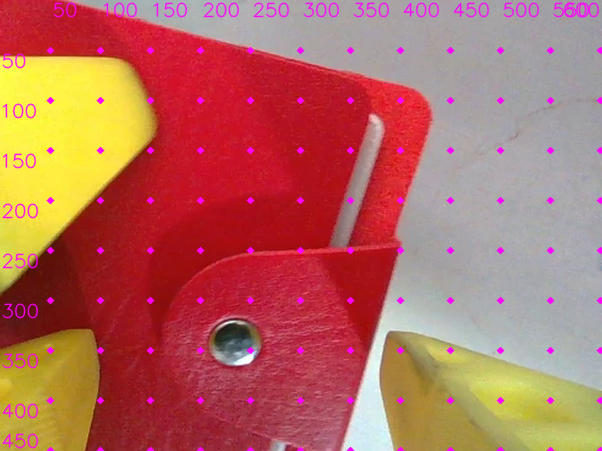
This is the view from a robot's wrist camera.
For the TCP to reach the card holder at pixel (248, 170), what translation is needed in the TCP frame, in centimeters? 0 cm right, 3 cm up, 1 cm forward
